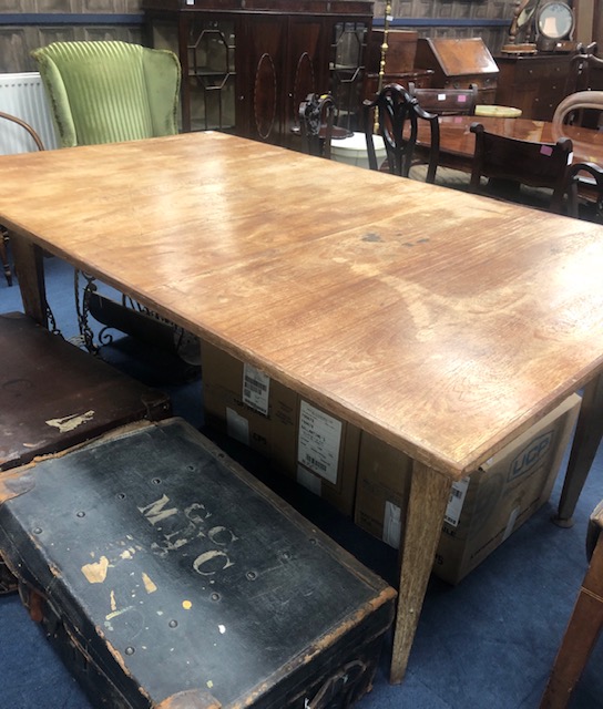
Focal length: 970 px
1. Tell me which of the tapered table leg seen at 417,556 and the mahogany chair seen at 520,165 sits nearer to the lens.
the tapered table leg
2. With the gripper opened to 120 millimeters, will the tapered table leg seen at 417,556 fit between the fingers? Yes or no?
yes
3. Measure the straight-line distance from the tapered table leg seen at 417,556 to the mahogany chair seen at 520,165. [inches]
95.8 inches
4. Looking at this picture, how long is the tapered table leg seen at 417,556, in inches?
24.4 inches
